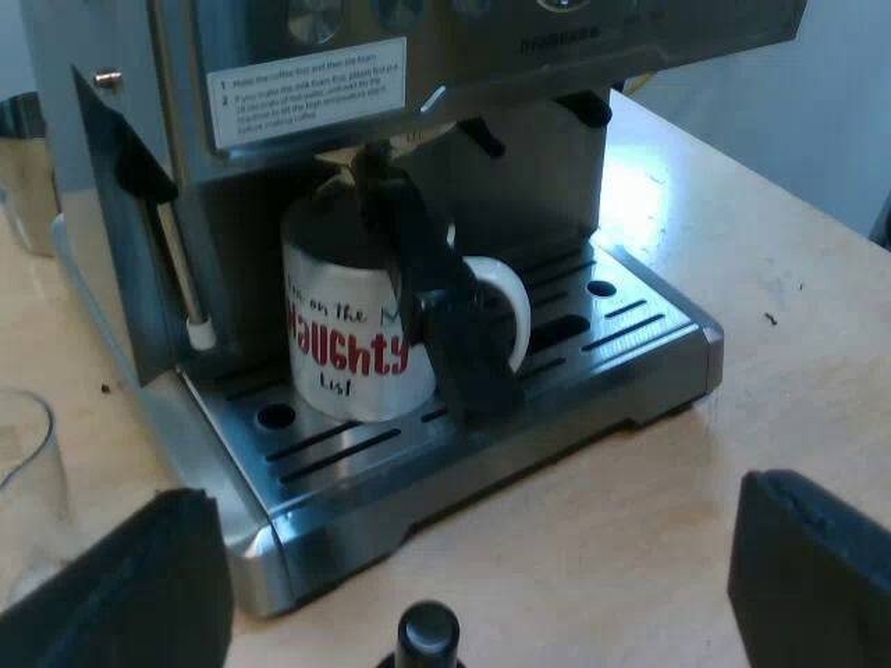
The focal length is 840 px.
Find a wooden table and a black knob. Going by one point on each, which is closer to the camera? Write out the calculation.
Wooden table: at (655, 458), depth ≈ 50.1 cm
Black knob: at (428, 635), depth ≈ 32.9 cm
Comparison: 32.9 < 50.1
Closer: black knob
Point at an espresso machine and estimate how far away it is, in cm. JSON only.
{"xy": [305, 84], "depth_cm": 26.6}
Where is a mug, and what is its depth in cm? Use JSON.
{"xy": [348, 334], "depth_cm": 38.6}
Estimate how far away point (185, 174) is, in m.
0.264
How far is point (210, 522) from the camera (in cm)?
11.4
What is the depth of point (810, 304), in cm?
63.0
